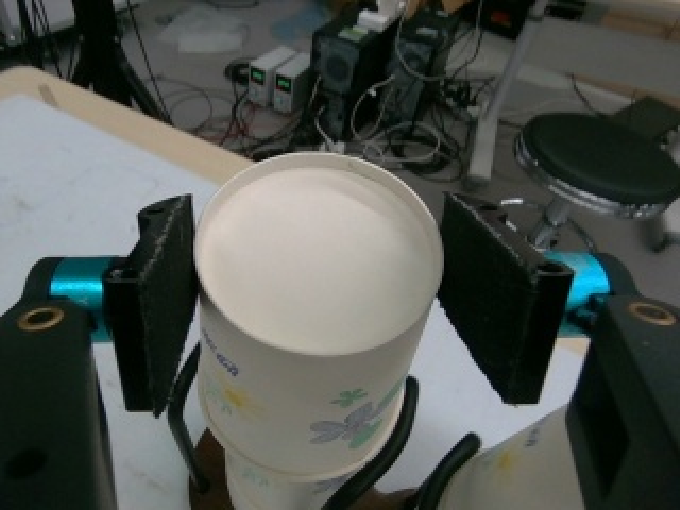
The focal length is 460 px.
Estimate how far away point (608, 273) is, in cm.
8.2
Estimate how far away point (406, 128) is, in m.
1.712
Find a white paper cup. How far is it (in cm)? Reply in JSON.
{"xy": [319, 249], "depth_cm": 10.0}
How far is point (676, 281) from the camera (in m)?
1.338
